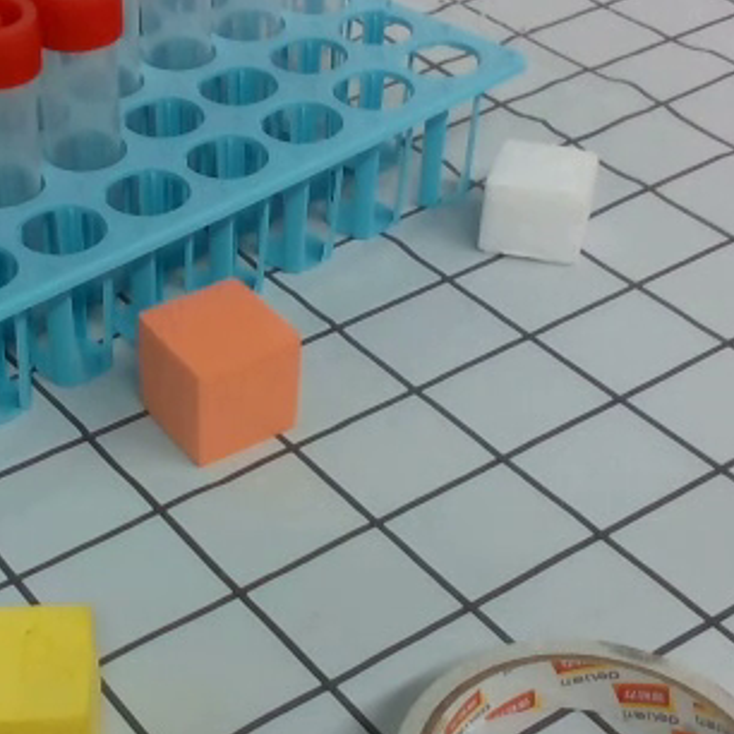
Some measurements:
> The small orange cube at 217,349 stays where it is. Does the tape roll at 514,684 need to move up or down in the image to get there?
up
> To reach the small orange cube at 217,349, which way would the tape roll at 514,684 need to slide across the image, right or left?
left
> So the gripper opens to 30 mm. Is the small orange cube at 217,349 narrow enough for it? Reply YES or NO.
NO
